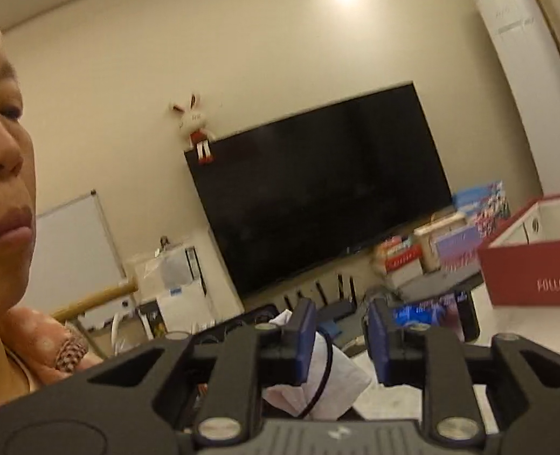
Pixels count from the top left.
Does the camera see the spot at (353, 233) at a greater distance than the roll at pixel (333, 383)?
Yes

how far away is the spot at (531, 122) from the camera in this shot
1.97 meters

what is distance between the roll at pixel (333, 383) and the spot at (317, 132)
1.85 meters

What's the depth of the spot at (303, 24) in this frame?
2.00 meters

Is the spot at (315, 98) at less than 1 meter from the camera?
No

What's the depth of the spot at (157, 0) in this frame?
1.90 meters

